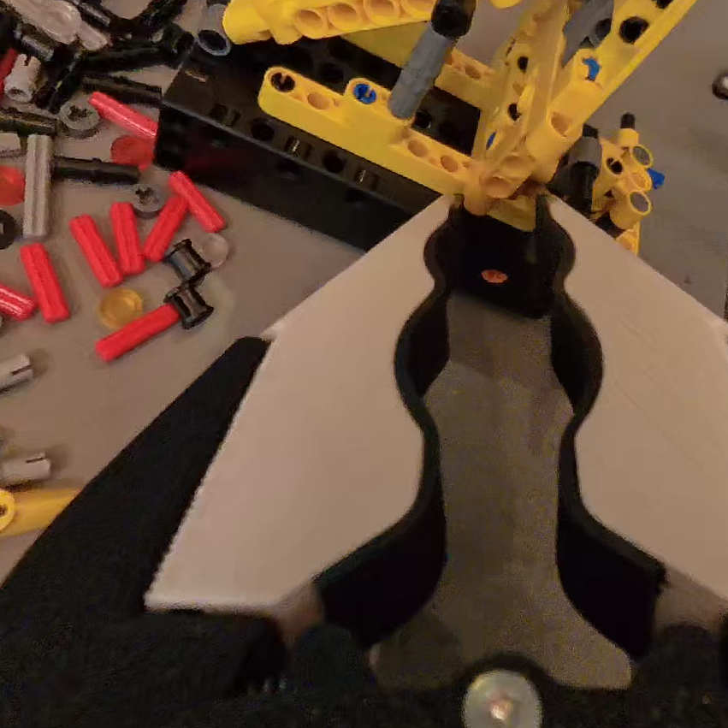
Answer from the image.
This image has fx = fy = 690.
| the spot at [691, 359] depth estimate | 8.5 centimetres |
| 3D dist the spot at [335, 495] to the spot at [254, 378] | 2.3 centimetres |
| closest to lens, the spot at [9, 514] or the spot at [52, 187] | the spot at [9, 514] |
| the spot at [52, 187]–the spot at [691, 359] distance | 13.6 centimetres |
| the spot at [114, 478] observed depth | 8.4 centimetres |
| camera-to-spot at [335, 495] distance | 7.8 centimetres |
| viewer distance to the spot at [254, 378] | 9.4 centimetres |
